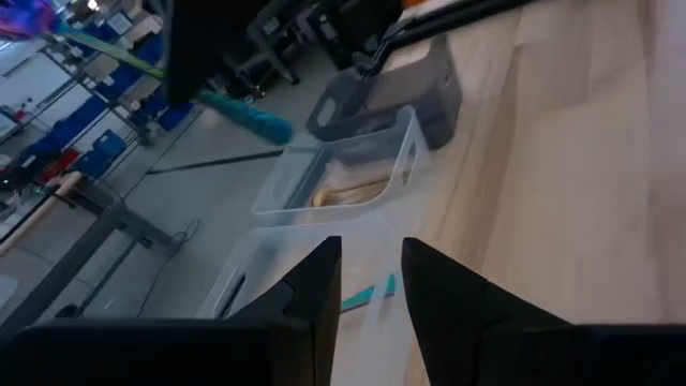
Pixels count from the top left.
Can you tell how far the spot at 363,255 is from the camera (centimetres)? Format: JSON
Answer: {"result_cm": 38.1}
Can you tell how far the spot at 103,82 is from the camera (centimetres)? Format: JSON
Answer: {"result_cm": 434.3}
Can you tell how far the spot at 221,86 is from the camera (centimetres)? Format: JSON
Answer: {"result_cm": 404.1}
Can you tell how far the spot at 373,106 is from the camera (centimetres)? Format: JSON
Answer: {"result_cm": 57.7}
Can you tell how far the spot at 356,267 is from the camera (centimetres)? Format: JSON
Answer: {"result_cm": 37.5}
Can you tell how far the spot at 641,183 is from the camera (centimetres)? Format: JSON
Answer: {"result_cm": 27.3}
